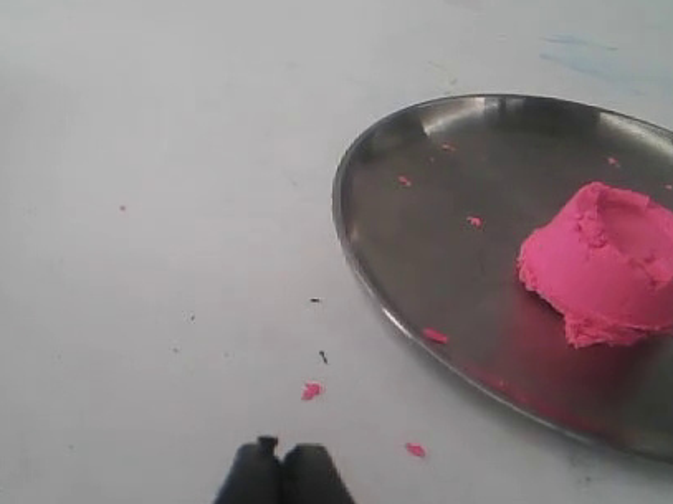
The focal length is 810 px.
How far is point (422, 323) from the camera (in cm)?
34.1
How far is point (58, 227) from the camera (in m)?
0.359
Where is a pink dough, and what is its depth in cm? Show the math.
Pixel: (614, 261)
Endpoints: (562, 210), (672, 331)
Apparent span = √((672 − 562)² + (331 − 210)²) = 164 px
True span ≈ 6.9 cm
Depth = focal length × true span / apparent span = 810 × 6.9 / 164 = 34.1 cm
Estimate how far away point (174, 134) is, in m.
0.431
